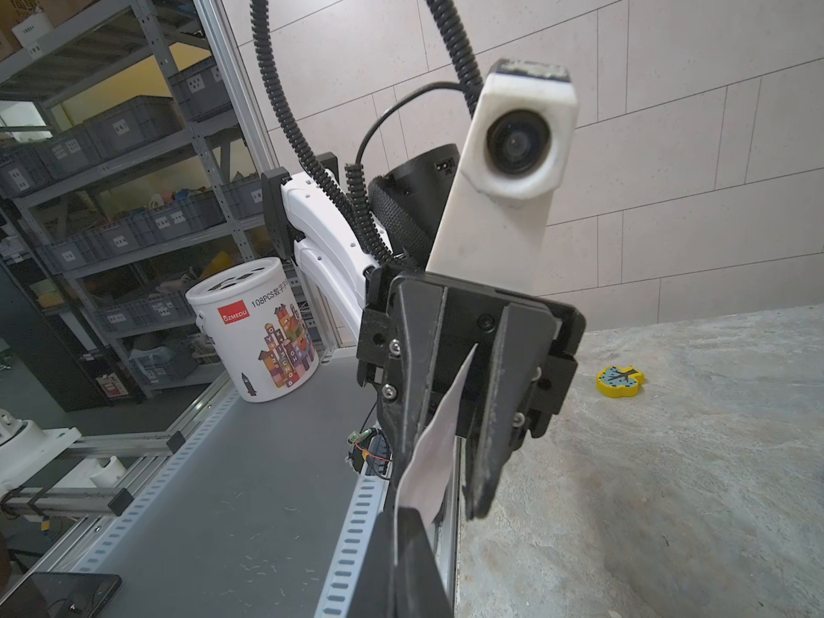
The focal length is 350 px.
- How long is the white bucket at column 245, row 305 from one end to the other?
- The object referred to as the white bucket at column 245, row 305 is roughly 26.6 cm long.
